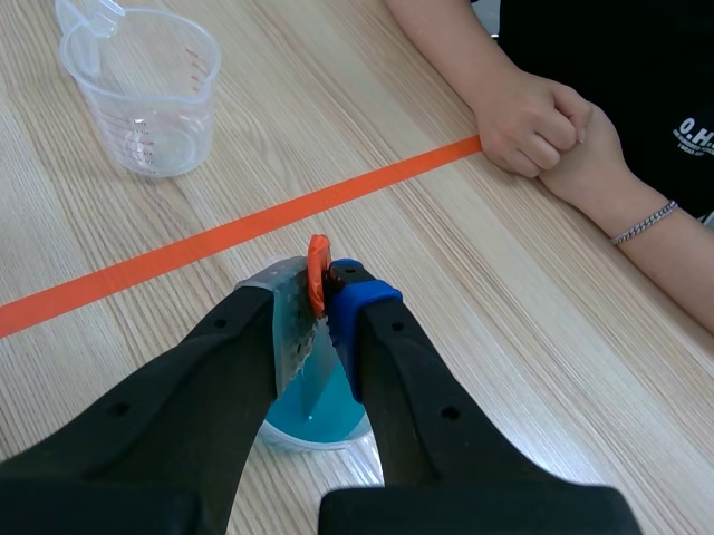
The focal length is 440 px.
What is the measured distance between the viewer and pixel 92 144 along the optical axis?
332 mm

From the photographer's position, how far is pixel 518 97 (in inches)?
16.27

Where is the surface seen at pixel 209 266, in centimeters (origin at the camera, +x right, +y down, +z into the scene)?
(-10.9, 0.1, 31.0)

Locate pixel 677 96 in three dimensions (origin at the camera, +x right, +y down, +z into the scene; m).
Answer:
(0.306, -0.164, 0.419)

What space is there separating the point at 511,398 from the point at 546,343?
0.06m

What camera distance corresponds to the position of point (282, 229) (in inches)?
13.48

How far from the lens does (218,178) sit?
0.35 metres

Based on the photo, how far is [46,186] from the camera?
305 mm

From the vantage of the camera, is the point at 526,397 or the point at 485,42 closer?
the point at 526,397

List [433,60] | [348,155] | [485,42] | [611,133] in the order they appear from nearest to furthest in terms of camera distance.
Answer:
[348,155]
[611,133]
[485,42]
[433,60]

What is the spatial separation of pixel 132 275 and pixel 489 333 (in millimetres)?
265

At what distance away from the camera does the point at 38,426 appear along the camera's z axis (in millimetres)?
236

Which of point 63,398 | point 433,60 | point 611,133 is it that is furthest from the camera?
point 433,60

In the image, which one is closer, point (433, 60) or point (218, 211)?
point (218, 211)

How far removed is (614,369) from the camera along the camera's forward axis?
1.195ft

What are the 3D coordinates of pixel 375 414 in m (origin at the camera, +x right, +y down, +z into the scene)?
(0.003, 0.032, 0.094)

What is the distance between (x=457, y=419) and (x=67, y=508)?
1.95 inches

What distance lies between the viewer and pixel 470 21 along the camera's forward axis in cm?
47.1

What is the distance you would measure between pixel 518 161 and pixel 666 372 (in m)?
0.23

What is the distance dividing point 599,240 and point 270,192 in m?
0.33

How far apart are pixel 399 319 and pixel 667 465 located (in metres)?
0.36

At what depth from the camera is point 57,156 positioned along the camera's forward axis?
31.9 centimetres
